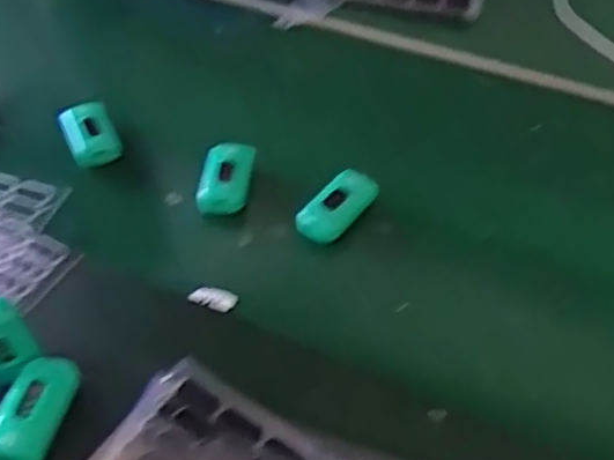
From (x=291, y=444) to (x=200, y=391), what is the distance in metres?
0.069

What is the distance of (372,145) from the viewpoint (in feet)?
2.251

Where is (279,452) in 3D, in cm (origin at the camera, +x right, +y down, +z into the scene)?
(-1.7, 13.4, 44.1)

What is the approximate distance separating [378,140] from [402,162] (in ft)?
0.105

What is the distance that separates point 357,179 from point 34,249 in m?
0.258

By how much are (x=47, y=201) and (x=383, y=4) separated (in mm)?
438

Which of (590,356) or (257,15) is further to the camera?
(257,15)

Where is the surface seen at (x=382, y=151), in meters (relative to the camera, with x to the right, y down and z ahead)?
(0.071, -0.074, 0.683)

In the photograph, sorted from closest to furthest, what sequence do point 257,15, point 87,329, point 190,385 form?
point 190,385 < point 87,329 < point 257,15

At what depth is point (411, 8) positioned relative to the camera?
80.6cm

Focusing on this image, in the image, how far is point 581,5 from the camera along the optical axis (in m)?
0.823

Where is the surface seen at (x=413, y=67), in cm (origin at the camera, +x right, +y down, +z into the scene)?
(10.6, -16.2, 71.6)

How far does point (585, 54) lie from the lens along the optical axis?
0.793 metres

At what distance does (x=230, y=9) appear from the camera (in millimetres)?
912

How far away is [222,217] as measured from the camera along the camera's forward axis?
0.603 meters

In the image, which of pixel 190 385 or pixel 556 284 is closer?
pixel 190 385

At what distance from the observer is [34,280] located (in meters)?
0.539

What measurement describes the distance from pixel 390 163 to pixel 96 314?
0.977ft

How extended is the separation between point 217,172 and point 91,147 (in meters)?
0.116

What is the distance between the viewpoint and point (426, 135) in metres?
0.688

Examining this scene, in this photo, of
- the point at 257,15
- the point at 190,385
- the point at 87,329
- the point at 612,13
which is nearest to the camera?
the point at 190,385

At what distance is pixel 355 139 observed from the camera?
686 millimetres

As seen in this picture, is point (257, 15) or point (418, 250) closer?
point (418, 250)
